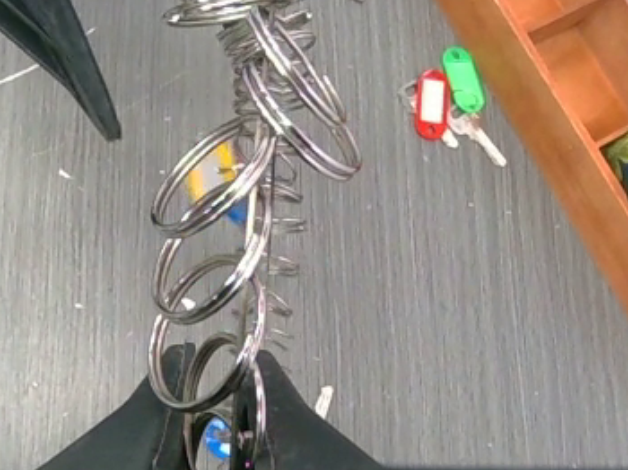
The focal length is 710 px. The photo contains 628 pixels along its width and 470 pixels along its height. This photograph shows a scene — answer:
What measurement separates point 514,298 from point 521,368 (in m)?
0.045

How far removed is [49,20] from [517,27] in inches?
12.47

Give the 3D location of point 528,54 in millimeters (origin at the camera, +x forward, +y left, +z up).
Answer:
(460, -131, 111)

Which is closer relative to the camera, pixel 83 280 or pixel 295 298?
pixel 83 280

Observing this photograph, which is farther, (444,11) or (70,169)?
(444,11)

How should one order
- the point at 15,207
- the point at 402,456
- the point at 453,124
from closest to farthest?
the point at 15,207, the point at 402,456, the point at 453,124

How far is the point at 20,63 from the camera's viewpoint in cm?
41.5

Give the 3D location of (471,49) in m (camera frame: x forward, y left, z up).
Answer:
(0.502, -0.105, 0.125)

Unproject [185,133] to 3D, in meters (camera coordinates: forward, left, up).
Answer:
(0.434, 0.080, 0.062)

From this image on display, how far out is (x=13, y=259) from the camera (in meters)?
0.384

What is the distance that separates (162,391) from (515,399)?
379mm

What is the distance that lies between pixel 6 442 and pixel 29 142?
6.81 inches

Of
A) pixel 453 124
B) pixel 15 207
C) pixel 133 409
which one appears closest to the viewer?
pixel 133 409

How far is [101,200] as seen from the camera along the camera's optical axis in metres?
0.408

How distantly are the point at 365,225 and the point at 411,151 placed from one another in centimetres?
6.2

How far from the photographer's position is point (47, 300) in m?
0.383

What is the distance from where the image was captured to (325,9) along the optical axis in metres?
0.486

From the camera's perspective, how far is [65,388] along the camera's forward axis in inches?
14.72

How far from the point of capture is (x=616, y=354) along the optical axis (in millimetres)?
479

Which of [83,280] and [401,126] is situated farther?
[401,126]

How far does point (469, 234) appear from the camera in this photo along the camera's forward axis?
1.548 ft

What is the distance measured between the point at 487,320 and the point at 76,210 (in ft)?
0.864

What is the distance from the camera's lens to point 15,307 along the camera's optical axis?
1.237 ft
